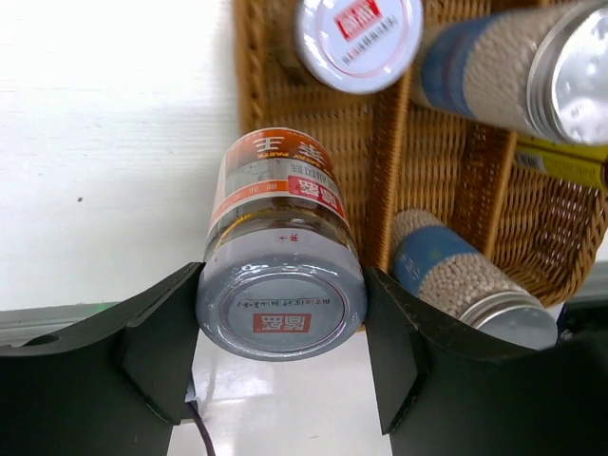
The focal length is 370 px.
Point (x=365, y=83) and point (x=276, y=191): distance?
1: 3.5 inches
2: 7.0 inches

1

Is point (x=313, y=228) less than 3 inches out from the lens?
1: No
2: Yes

1

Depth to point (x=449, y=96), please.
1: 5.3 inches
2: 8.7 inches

2

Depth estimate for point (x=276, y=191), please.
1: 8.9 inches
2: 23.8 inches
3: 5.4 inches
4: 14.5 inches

3

